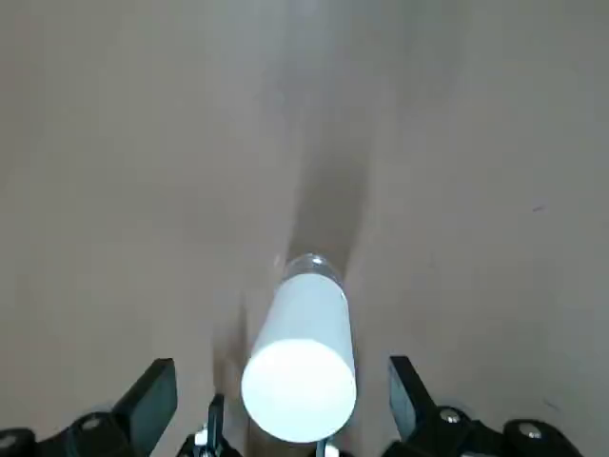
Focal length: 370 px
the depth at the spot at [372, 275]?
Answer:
14.0 inches.
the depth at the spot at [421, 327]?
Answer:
14.3 inches.
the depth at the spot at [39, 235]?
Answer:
14.5 inches.
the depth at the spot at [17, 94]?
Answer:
13.4 inches.
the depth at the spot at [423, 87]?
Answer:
12.6 inches.
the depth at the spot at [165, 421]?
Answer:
5.1 inches.
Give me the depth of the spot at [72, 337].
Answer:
15.3 inches.
